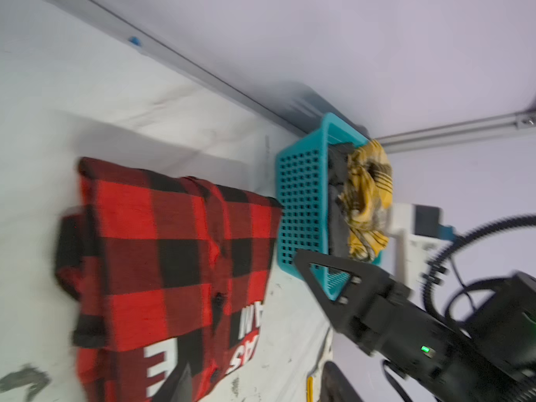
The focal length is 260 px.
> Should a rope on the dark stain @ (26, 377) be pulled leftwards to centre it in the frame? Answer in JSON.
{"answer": "no"}
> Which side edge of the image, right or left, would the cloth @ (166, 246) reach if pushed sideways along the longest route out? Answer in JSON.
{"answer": "right"}
